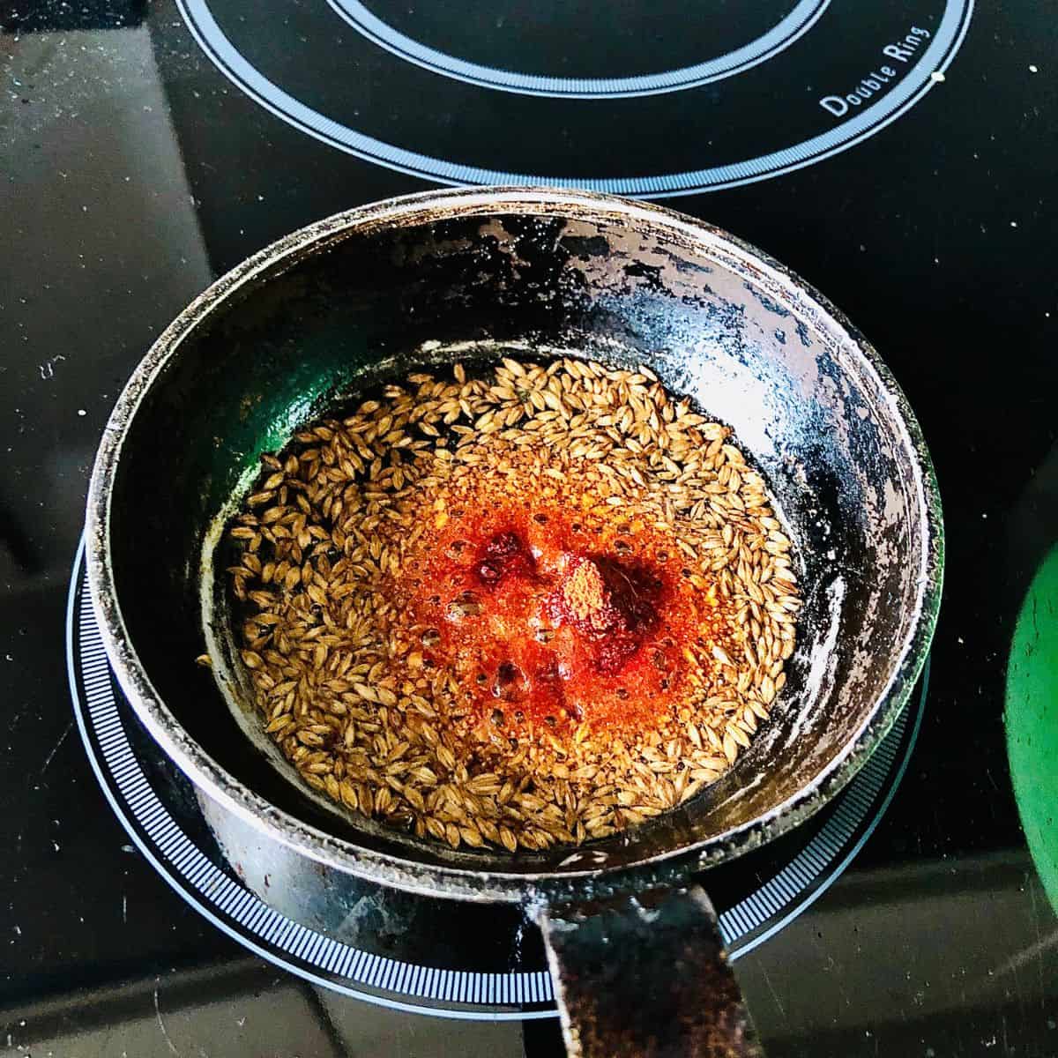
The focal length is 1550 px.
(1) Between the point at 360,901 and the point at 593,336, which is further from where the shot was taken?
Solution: point at 593,336
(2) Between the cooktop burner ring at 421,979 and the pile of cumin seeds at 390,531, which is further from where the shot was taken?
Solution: pile of cumin seeds
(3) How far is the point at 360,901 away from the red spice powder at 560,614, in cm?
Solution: 5.7
